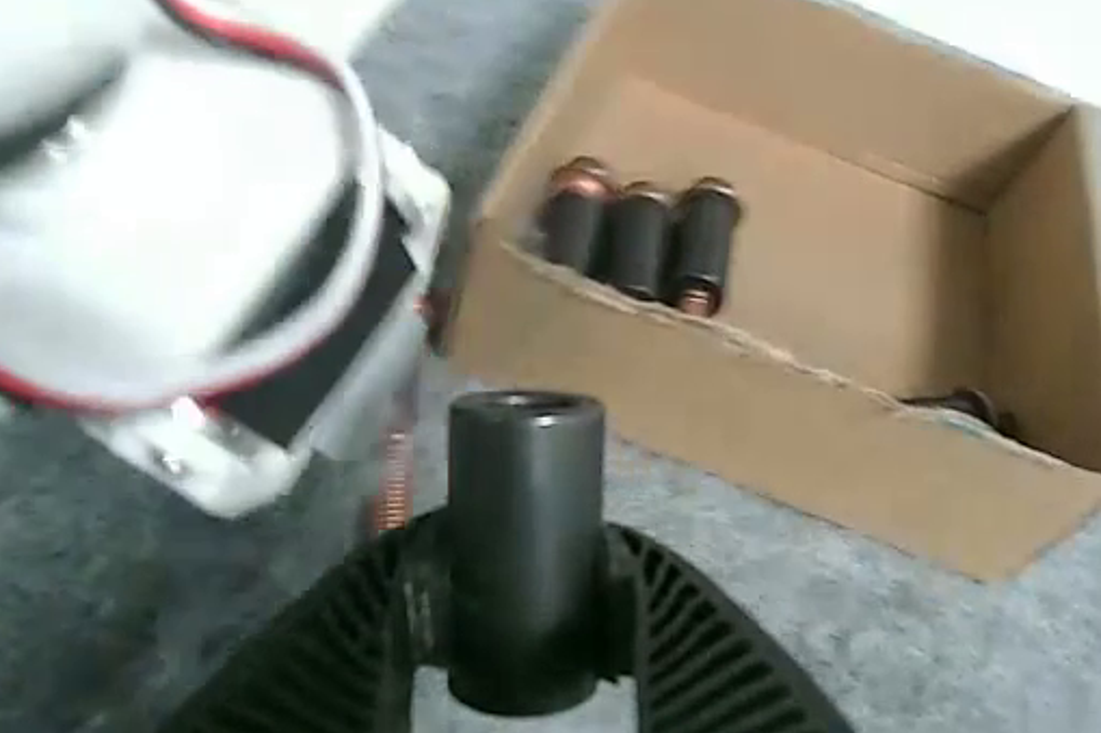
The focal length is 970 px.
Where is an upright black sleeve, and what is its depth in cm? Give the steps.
Position in the image: (524, 530)
Endpoints: (526, 714), (529, 390)
Size in pixels = √((529 − 526)² + (714 − 390)²) = 324 px
True size ≈ 3.7 cm
Distance = focal length × true size / size in pixels = 970 × 3.7 / 324 = 11.1 cm
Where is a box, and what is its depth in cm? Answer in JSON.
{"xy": [768, 418], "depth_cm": 22.2}
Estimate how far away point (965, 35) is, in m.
0.430
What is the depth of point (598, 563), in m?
0.116
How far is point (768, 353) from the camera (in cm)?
20.8
